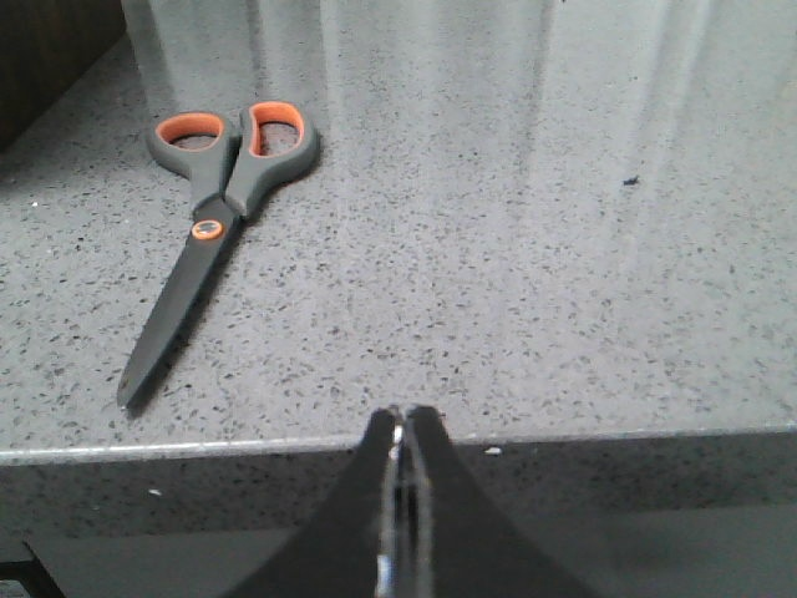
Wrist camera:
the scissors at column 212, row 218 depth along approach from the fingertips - 13.3 centimetres
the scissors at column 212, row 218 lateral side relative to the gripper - left
